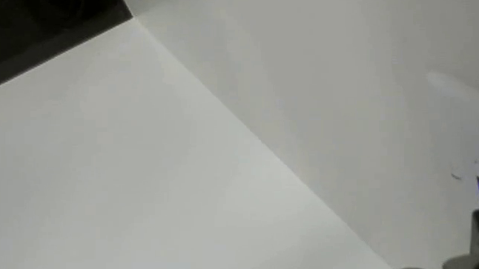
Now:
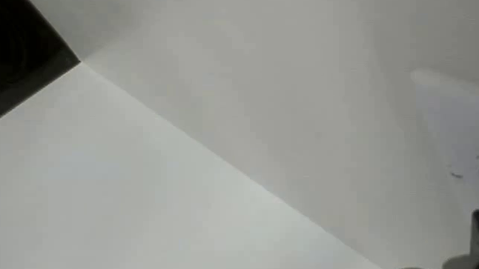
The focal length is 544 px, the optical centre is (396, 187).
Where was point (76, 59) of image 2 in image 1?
[129, 14]
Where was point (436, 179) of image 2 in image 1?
[439, 178]
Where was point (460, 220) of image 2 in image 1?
[459, 220]
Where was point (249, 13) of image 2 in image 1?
out of view
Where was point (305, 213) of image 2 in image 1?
[318, 195]
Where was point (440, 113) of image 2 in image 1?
[449, 116]
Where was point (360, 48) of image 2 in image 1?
[386, 44]
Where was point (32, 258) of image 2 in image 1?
[58, 196]
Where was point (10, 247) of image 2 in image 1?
[40, 182]
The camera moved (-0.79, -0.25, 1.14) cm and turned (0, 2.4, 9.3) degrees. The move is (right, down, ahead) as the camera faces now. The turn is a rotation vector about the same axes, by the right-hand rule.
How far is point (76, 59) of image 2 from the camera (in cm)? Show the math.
Same point in image 1: (129, 14)
Lens distortion: small
Without the rotation = (129, 14) rotated by (0, -2.4, -9.3) degrees = (75, 58)
Shift in x = 75 - 76 = -1 px, too small to triangulate
Depth ≈ 78.0 cm
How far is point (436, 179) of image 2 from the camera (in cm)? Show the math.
Same point in image 1: (439, 178)
Lens distortion: small
Without the rotation = (439, 178) rotated by (0, -2.4, -9.3) degrees = (414, 173)
Shift in x = 414 - 436 = -22 px
Pixels from centre = 414 - 396 = 18 px
Depth = (focal length × move right - pixels from centre × move ahead) / shift = (544 × (-0.79) - 18 × 1.14) / (-22) = (-429.76 - 20.52) / (-22) = -450.28 / (-22) = 20.5 cm
